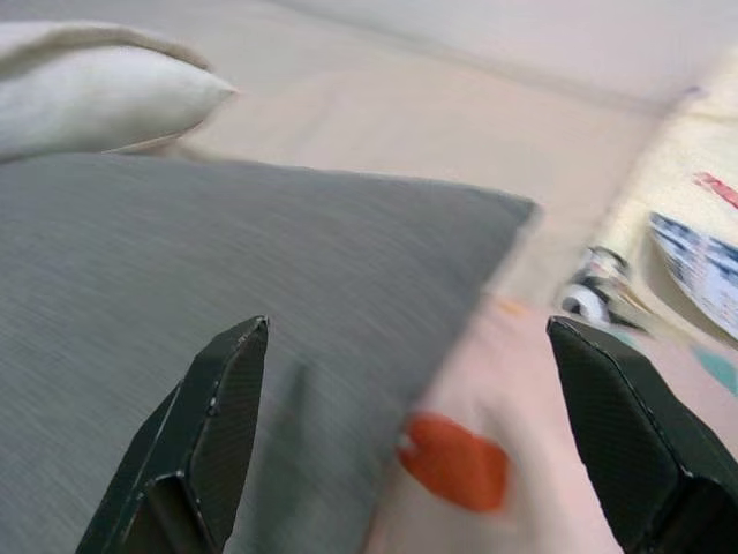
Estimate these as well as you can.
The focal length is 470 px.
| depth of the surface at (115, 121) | 15.7 inches |
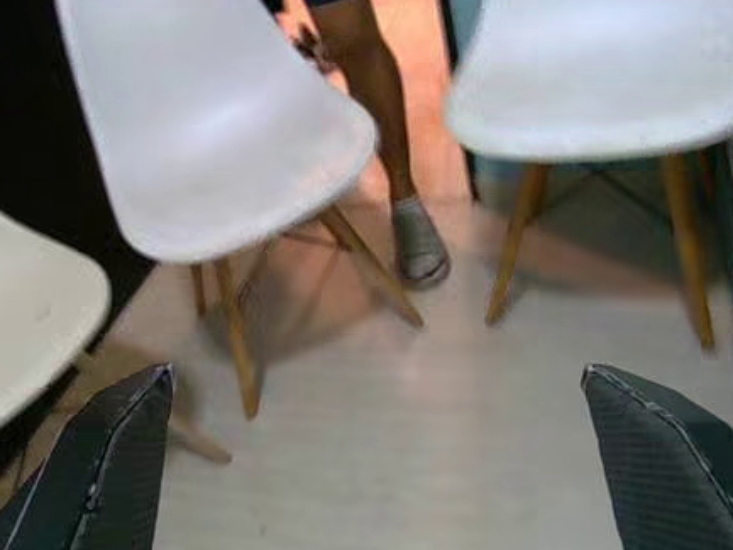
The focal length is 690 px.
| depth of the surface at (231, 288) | 42.8 inches |
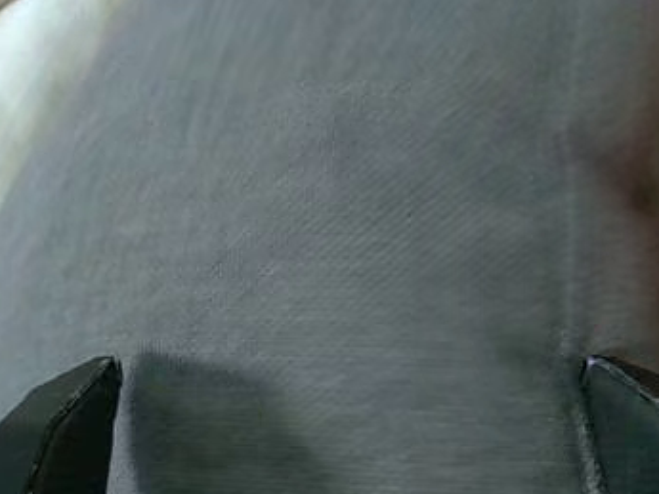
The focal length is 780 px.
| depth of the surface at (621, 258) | 4.5 inches |
